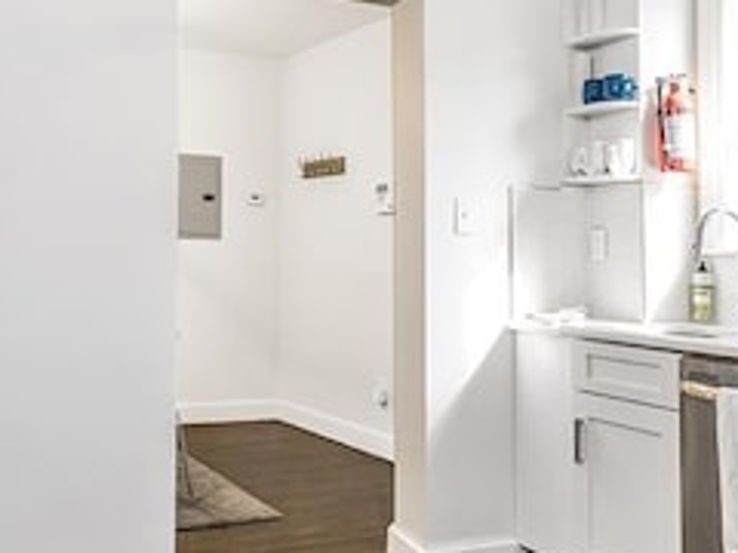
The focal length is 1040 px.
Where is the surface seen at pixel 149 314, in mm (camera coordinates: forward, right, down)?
(3284, -699, 115)

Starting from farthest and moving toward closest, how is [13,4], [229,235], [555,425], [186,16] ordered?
[229,235]
[186,16]
[555,425]
[13,4]

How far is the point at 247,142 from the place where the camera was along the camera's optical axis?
692 cm

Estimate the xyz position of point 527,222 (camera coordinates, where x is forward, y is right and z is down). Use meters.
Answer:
(3.88, 0.58, -0.21)

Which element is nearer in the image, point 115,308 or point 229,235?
point 115,308

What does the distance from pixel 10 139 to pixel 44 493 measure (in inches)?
41.8

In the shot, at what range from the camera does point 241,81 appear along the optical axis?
6.87 metres

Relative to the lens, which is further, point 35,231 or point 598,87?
point 598,87

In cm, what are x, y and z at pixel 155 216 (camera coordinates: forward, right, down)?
(328, -68, -20)

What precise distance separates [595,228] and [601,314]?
0.32 metres

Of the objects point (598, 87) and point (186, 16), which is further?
point (186, 16)

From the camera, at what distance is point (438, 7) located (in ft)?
12.1

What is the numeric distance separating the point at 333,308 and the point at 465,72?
111 inches

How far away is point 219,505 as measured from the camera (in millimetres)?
4618

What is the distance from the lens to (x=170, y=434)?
3.31 m

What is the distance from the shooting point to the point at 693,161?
145 inches

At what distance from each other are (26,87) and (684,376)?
211 centimetres

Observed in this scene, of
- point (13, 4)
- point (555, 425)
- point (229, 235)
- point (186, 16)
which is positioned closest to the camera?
point (13, 4)

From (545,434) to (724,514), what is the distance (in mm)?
873

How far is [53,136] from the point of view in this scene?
3.11m

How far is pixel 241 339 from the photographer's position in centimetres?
690

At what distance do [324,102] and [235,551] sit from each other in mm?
3251

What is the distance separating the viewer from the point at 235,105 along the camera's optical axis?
22.5 ft
